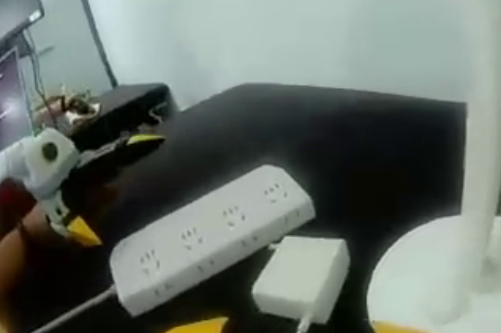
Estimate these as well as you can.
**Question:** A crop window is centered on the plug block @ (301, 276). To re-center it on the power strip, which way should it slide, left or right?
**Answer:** left

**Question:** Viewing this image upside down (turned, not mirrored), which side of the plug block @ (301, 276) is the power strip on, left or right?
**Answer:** right

